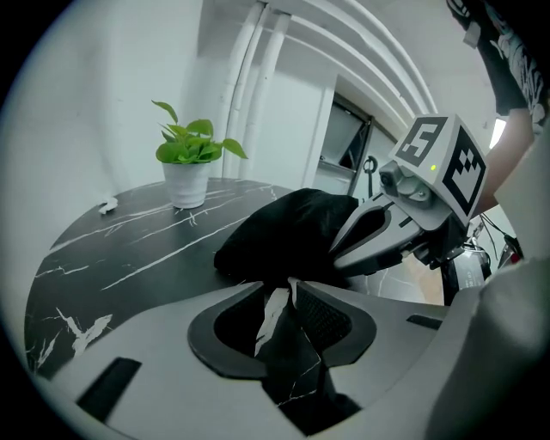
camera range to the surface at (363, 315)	4.7 centimetres
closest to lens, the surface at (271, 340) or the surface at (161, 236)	the surface at (271, 340)
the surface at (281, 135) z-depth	89.1 centimetres
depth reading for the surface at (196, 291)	11.1 centimetres
